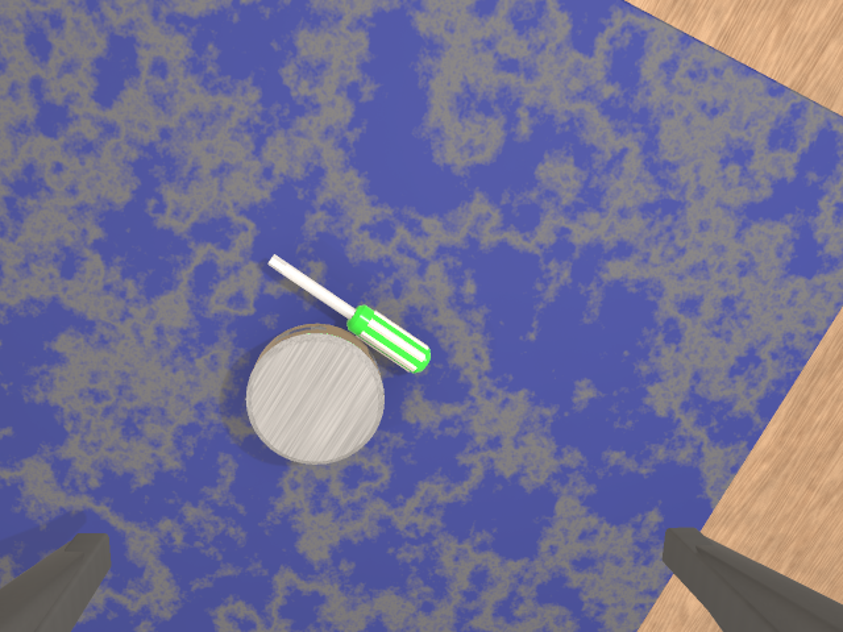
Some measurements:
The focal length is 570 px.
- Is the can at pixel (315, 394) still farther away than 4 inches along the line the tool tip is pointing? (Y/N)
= Y
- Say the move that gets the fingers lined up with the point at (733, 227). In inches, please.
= 9.7 right, 1.8 up
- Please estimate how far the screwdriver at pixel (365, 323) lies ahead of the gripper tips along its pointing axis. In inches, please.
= 9.9
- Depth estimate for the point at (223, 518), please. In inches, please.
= 15.7
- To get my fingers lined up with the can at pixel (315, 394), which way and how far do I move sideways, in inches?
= 0.8 left
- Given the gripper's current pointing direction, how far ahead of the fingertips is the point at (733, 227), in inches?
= 10.7
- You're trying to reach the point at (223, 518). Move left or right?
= left
